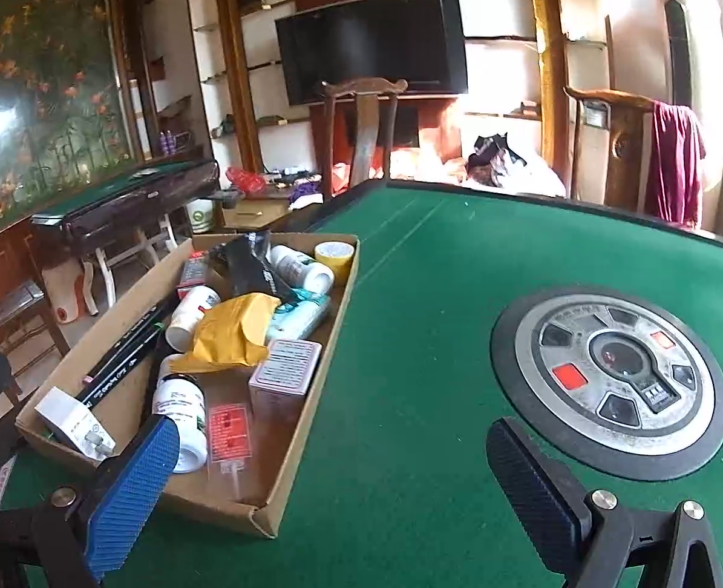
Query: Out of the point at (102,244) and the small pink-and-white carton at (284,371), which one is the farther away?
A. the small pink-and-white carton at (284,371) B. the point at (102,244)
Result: B
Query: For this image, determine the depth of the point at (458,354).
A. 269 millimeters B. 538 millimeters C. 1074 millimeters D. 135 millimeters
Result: A
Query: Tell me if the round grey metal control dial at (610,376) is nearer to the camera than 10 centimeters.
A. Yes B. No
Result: B
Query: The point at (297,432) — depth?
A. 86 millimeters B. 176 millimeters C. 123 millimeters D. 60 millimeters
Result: B
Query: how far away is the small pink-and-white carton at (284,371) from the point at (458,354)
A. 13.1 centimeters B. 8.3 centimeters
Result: A
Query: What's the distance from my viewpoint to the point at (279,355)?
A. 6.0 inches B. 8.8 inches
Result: B
